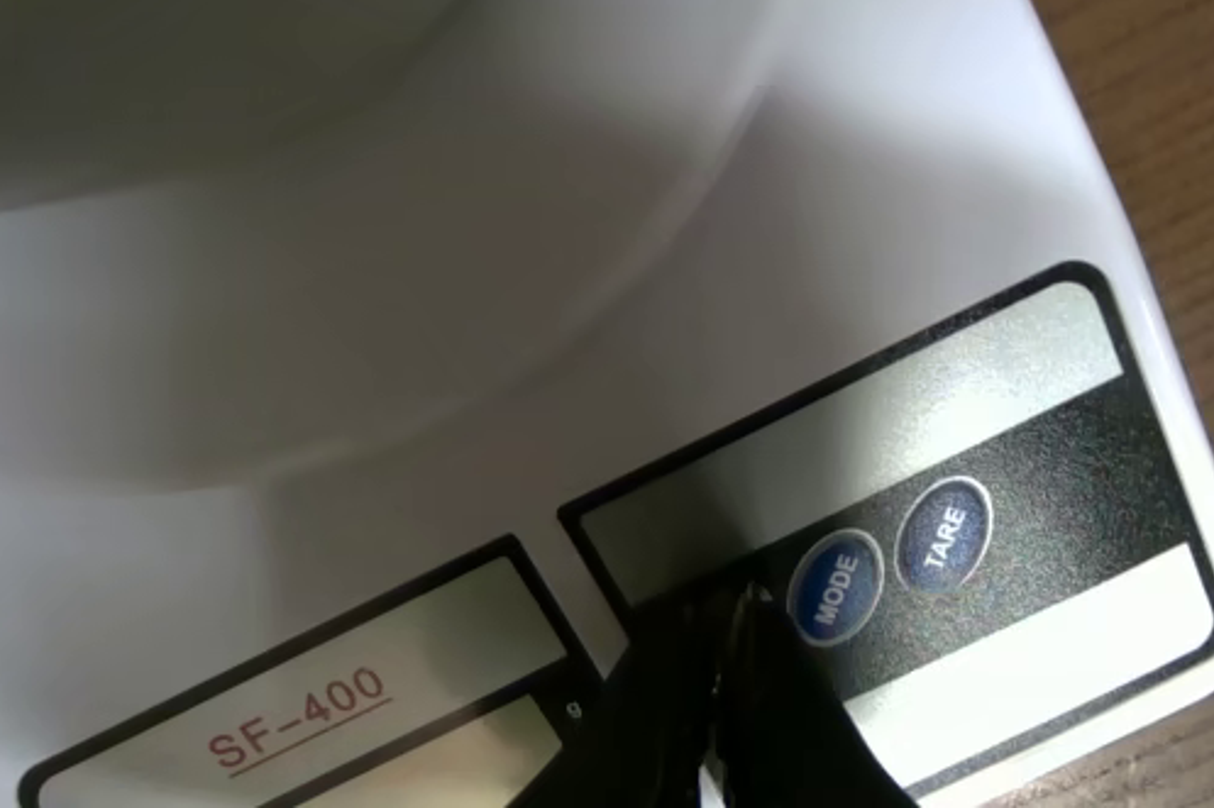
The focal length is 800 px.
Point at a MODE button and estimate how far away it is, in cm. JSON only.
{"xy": [826, 582], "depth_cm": 9.6}
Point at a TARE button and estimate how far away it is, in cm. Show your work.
Location: (946, 535)
Edges: (916, 587), (976, 481)
Size in pixels = sqrt((976 - 916)**2 + (587 - 481)**2) = 122 px
True size ~ 1.5 cm
Distance = focal length * true size / size in pixels = 800 * 1.5 / 122 = 9.8 cm
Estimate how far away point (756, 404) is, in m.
0.091
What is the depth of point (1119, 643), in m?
0.100
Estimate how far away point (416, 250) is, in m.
0.083
